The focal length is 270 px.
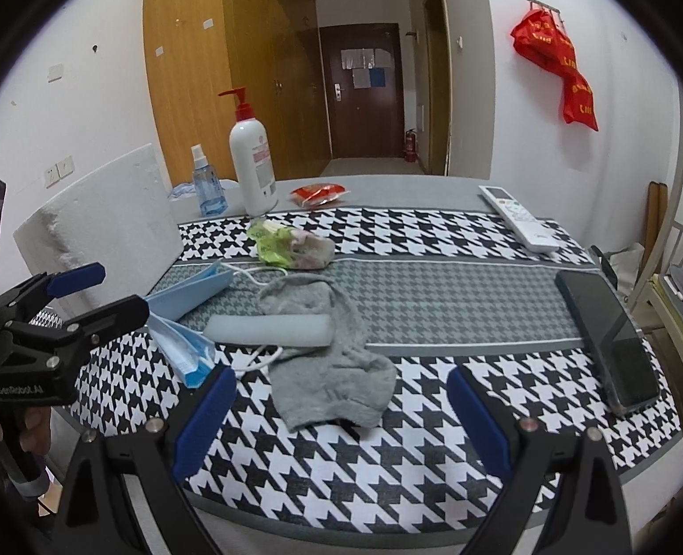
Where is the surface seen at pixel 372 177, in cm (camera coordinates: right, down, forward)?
(5.9, -19.0, 48.7)

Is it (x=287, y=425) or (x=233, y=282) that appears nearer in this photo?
(x=287, y=425)

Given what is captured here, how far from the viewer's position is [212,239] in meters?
0.35

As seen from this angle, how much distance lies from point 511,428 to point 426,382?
0.323 feet

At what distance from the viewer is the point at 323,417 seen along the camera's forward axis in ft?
0.46

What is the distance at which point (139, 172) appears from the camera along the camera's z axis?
0.23 m

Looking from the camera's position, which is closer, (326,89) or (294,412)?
(294,412)

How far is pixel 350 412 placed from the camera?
12.6 centimetres

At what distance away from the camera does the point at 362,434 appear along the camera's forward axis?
13.5 cm

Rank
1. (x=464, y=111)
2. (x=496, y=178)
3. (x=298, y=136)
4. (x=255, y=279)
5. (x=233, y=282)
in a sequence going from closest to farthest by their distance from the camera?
(x=255, y=279) < (x=233, y=282) < (x=496, y=178) < (x=464, y=111) < (x=298, y=136)

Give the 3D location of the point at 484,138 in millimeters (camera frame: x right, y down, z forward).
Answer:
(716, -713, 1098)

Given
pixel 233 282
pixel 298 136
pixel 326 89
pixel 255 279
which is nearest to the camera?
pixel 255 279

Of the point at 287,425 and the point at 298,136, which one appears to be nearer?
the point at 287,425

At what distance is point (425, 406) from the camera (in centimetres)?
14.5

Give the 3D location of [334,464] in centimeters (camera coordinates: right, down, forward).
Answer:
(-0.4, 10.1, 12.2)

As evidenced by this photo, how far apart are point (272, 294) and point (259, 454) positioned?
4.72 inches

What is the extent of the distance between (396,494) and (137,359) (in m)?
0.23

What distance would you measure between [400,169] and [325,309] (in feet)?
10.58

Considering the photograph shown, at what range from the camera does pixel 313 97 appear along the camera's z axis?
100.72 inches

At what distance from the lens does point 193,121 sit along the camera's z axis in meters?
1.18

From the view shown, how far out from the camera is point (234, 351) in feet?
0.63

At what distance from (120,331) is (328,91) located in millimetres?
3879

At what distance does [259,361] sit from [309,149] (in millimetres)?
2774
